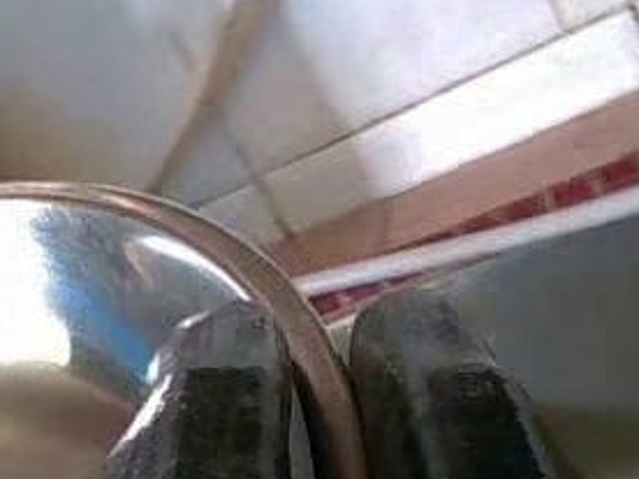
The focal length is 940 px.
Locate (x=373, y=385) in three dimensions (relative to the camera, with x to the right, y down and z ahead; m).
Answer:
(0.005, 0.013, 0.084)

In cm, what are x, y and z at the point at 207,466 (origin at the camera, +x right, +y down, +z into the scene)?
(-0.8, 1.7, 6.7)

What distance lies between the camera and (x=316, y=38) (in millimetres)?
432

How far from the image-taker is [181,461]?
67 mm

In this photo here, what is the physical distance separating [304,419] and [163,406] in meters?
0.02

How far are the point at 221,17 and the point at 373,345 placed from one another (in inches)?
14.37

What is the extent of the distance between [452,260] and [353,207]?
3.84 inches

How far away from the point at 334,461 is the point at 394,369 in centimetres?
1.0

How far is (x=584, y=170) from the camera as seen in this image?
0.39m

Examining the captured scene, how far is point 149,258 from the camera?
13.7 centimetres

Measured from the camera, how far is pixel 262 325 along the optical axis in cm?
9.2

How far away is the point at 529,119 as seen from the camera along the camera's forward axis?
43.8 cm

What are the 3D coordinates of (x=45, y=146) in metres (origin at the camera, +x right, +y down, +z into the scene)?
(-0.142, -0.048, 0.472)

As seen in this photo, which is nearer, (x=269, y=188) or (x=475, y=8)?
(x=475, y=8)

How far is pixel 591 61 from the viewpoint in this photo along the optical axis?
42.4 cm

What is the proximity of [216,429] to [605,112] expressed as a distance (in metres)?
0.39

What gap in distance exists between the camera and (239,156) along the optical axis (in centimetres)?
46.2

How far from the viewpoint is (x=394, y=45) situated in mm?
430

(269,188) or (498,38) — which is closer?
(498,38)
